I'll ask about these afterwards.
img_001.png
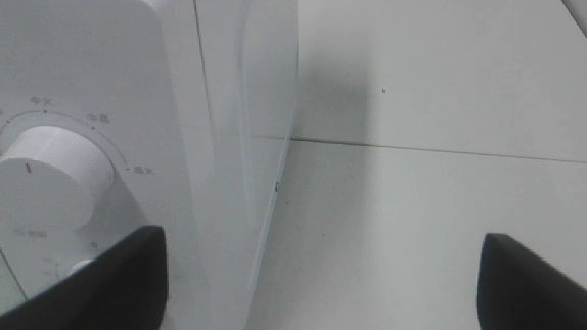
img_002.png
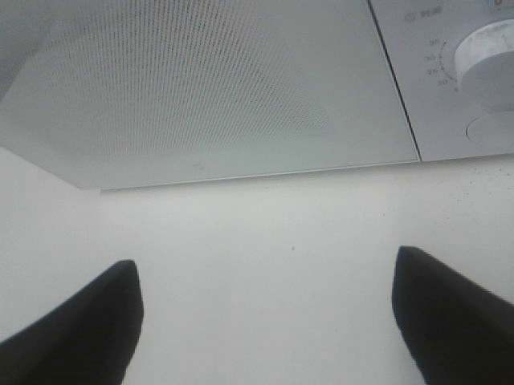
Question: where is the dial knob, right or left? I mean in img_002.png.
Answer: right

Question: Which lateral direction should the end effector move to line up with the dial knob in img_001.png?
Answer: left

